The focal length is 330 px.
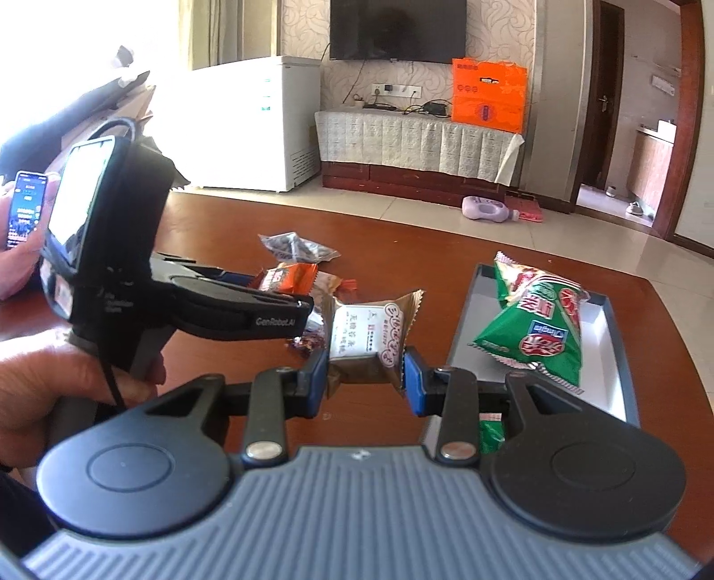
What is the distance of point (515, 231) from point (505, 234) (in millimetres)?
98

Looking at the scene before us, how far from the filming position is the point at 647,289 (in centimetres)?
39.8

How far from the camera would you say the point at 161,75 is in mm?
1658

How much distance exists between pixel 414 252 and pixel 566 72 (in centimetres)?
206.3

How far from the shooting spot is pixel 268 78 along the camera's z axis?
5.278 feet

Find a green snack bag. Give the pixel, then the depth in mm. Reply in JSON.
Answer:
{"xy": [536, 330], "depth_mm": 243}

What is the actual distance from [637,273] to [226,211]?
1921 mm

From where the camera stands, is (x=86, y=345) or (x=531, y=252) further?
(x=531, y=252)

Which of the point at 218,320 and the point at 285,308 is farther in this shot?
the point at 285,308

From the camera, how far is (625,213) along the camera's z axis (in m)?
2.221

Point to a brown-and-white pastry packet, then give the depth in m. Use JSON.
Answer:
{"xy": [368, 335], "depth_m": 0.124}

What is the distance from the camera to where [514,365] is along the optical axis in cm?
24.8

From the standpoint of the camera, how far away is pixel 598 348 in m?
0.294

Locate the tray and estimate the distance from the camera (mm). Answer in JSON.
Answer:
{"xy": [625, 384], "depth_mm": 214}

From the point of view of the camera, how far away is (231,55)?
210.6 centimetres

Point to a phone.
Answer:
[27,210]

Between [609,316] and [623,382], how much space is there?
9.8cm

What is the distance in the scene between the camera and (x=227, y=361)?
29.3cm

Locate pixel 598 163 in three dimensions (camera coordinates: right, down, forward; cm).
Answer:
(250.8, -120.5, 273.2)

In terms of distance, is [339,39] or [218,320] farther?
[339,39]

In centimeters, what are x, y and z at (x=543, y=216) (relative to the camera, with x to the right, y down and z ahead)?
(117.4, -39.1, 190.8)
